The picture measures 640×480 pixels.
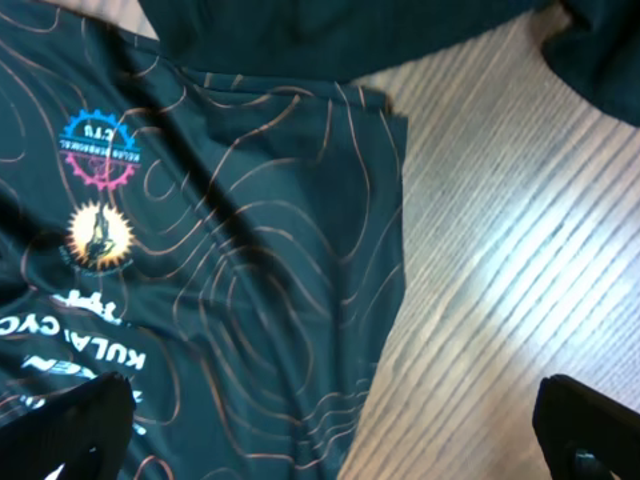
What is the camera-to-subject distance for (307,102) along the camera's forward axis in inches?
8.51

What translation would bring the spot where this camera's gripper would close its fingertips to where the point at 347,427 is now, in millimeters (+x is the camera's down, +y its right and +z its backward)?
(93, 16, -200)

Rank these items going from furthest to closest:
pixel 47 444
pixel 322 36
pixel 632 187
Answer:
pixel 632 187, pixel 322 36, pixel 47 444

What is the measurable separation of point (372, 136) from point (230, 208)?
0.088 meters

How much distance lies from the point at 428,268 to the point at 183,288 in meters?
0.148

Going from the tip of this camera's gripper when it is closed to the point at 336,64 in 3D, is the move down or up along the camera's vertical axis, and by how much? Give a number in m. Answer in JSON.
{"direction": "up", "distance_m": 0.117}

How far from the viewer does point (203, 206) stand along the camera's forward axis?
244 mm

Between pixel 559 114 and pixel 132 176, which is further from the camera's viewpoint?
pixel 132 176

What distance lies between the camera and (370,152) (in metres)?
0.225

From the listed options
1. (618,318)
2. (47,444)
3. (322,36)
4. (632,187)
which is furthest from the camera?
(618,318)

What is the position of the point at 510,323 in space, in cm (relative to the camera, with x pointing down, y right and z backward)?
(5.0, 11.4, -25.6)

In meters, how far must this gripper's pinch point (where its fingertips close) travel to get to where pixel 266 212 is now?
0.159

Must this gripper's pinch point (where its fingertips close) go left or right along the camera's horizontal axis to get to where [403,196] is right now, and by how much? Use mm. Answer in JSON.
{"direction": "right", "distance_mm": 43}

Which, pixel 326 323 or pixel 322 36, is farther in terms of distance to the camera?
pixel 326 323

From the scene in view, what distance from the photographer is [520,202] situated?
0.750 feet

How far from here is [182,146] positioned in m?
0.234

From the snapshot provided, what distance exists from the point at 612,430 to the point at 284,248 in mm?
195

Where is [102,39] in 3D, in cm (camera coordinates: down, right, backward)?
(-10.0, -10.9, -21.8)

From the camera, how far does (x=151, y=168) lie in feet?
0.788

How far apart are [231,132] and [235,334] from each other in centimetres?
12.4

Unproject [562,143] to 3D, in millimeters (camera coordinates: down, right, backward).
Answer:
(-49, 124, -215)

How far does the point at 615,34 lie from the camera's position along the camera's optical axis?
0.558ft

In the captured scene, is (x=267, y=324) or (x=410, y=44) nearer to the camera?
(x=410, y=44)

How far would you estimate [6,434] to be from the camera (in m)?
0.066

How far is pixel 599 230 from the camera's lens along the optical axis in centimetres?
23.0

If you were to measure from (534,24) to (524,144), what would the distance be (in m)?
0.056

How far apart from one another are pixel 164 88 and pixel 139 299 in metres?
0.127
